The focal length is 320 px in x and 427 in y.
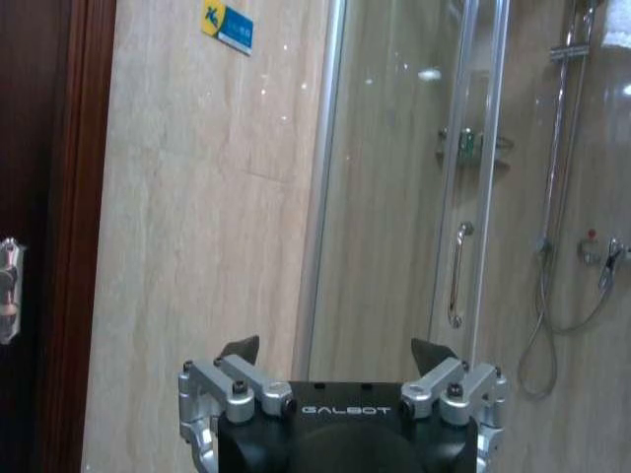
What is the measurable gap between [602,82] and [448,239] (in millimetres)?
1009

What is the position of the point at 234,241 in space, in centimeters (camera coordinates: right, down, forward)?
(-21.7, 0.8, 75.6)

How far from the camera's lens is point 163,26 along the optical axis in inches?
24.52

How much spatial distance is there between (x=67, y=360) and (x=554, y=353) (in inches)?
57.73

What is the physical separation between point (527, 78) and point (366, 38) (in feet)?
2.933

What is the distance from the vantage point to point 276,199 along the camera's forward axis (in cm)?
83.0

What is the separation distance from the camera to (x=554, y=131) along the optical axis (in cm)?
125.2

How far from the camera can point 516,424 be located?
125.3 centimetres

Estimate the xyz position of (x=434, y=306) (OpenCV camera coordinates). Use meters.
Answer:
(0.219, 0.105, 0.641)

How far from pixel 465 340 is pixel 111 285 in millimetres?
682

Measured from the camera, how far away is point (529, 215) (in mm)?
1286

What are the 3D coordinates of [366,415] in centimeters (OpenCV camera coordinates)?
(1.5, 5.0, 11.8)

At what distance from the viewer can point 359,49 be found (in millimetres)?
854

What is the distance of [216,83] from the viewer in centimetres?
70.2

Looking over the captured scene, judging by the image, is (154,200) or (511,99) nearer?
(154,200)

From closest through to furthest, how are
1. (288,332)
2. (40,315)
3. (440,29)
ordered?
(40,315) < (440,29) < (288,332)

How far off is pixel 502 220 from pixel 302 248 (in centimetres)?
94.6

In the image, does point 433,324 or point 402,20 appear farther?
point 402,20

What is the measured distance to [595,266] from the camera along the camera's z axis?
1124mm

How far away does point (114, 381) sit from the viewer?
0.607 metres

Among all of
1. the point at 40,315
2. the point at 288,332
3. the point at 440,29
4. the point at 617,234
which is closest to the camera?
the point at 40,315

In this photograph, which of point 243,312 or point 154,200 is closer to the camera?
point 154,200

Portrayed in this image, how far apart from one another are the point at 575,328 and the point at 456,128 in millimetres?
924
